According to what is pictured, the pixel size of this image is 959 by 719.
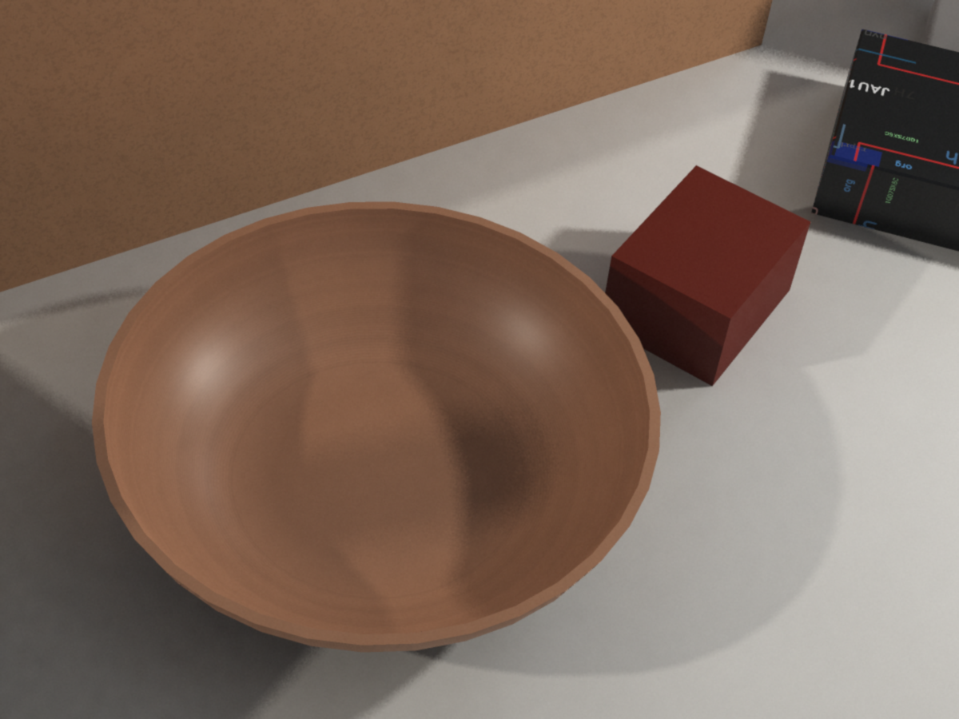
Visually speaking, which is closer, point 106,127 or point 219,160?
point 106,127

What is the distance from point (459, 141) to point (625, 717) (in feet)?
0.74

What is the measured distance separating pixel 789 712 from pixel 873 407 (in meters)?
0.11

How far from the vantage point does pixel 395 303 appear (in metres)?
0.49

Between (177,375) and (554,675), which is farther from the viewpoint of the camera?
(177,375)

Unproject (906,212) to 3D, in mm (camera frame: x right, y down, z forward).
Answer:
(143, -49, 531)

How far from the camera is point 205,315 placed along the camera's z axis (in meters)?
0.47

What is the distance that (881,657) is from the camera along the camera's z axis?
432 mm

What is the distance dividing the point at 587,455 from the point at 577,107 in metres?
0.17

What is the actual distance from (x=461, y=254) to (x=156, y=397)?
10.2 centimetres

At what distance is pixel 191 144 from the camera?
49.6 centimetres

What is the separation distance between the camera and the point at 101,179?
48.7 cm

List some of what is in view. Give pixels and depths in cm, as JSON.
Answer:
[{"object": "block", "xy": [706, 272], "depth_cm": 48.0}]

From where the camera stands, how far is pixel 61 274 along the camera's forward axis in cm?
50.6

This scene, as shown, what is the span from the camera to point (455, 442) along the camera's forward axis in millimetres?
466

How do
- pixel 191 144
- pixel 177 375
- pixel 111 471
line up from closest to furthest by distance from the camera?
pixel 111 471 < pixel 177 375 < pixel 191 144

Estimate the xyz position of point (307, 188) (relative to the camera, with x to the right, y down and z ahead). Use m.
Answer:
(-0.058, -0.058, 0.535)

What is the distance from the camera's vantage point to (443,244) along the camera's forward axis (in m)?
0.48
